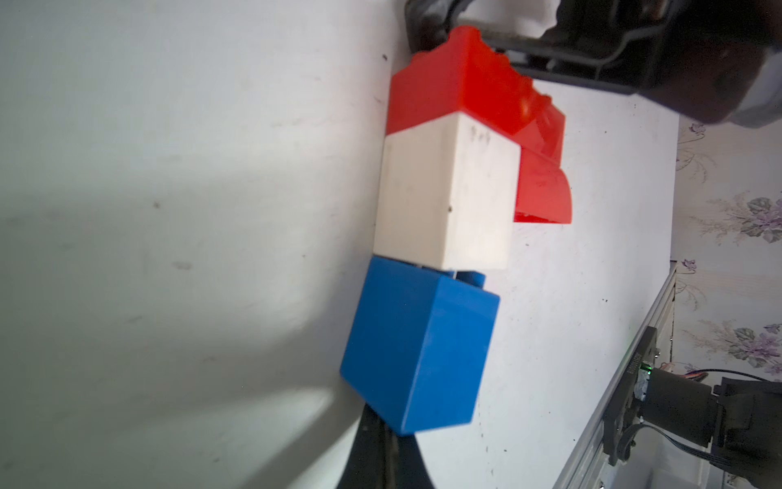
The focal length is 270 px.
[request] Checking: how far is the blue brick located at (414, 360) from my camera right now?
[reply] 7.3 centimeters
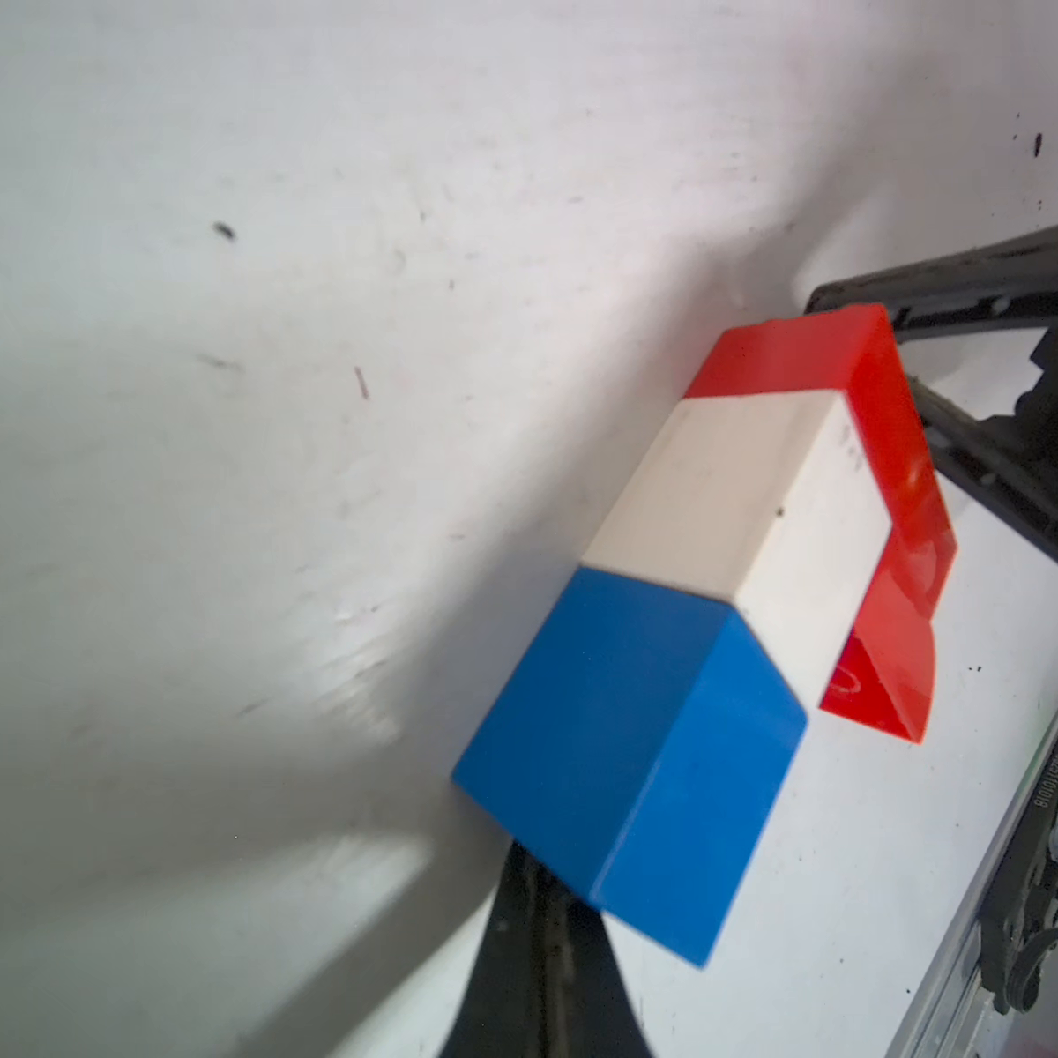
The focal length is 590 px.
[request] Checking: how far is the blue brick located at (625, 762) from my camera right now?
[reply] 7.8 centimeters
